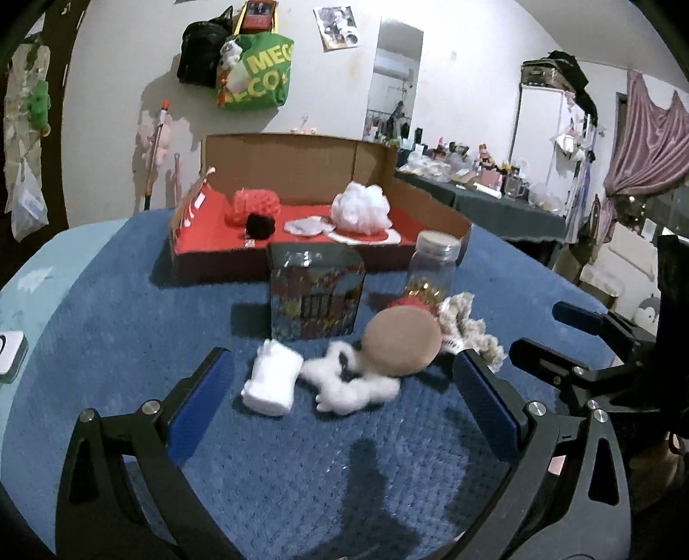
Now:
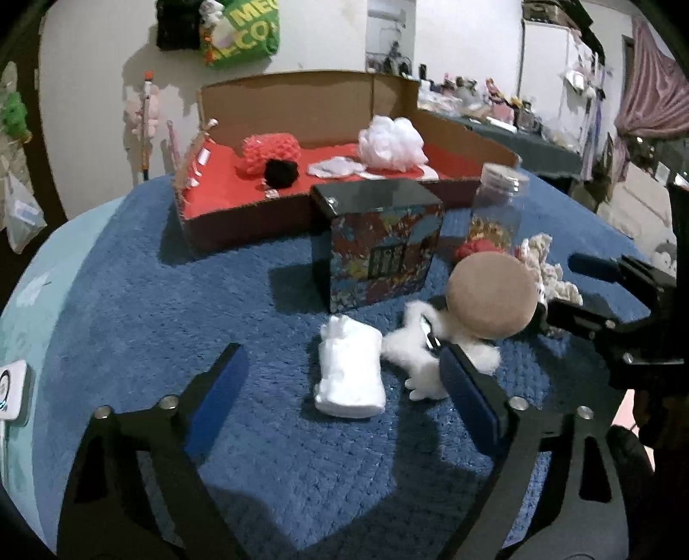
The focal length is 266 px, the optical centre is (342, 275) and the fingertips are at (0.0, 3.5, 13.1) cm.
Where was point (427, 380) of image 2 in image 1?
[332, 398]
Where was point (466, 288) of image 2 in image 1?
[376, 334]
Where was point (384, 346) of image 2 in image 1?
[303, 368]
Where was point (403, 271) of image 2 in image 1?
[331, 316]
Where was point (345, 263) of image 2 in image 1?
[281, 303]
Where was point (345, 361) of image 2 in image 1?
[267, 371]
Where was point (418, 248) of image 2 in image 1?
[343, 298]
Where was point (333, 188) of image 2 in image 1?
[283, 247]
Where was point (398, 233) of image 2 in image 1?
[324, 285]
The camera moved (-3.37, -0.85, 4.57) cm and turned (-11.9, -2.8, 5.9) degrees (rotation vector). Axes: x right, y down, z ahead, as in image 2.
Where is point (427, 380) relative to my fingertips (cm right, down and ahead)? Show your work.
Same point in image 1: (332, 398)
Lens distortion: too large to triangulate
Depth by eye ≈ 11.1 cm
Right of the camera ≈ 3.9 cm
Down from the camera ≈ 4.9 cm
From the fingertips = (right, down, depth) - fingertips = (3.9, 4.9, 11.1) - (0.0, 3.5, 13.1) = (3.9, 1.4, -2.0) cm
If I closed now, would that point be between the fingertips? maybe
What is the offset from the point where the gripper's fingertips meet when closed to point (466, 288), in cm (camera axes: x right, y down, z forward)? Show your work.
Same point in image 1: (376, 334)
Lens distortion: too large to triangulate
Depth by eye ≈ 13.7 cm
Right of the camera ≈ 6.9 cm
Down from the camera ≈ 0.7 cm
From the fingertips = (right, down, depth) - fingertips = (6.9, 0.7, 13.7) - (0.0, 3.5, 13.1) = (6.9, -2.8, 0.6) cm
If I closed now, would that point be between the fingertips? no
